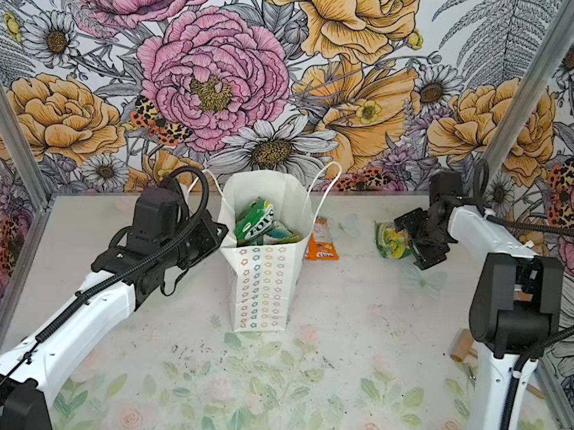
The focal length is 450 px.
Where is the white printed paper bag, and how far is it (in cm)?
(263, 278), 85.3 cm
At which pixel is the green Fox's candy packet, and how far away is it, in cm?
(278, 232), 89.4 cm
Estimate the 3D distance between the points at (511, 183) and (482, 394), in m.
0.673
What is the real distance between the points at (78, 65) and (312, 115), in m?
0.543
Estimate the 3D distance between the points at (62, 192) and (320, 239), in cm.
72.4
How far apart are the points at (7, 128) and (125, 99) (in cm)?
29.3
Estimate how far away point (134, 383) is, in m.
0.908
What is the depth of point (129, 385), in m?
0.904
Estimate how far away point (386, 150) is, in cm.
116.7
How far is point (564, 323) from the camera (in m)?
0.938
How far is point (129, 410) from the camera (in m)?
0.871
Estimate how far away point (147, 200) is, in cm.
62.5
